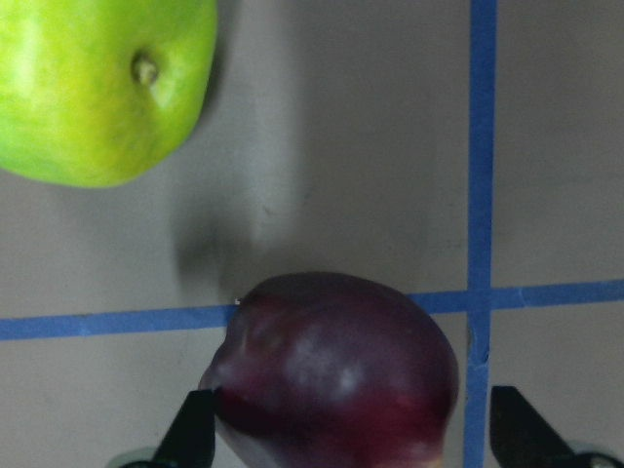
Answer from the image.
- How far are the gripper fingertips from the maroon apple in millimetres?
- The gap is 32 millimeters.
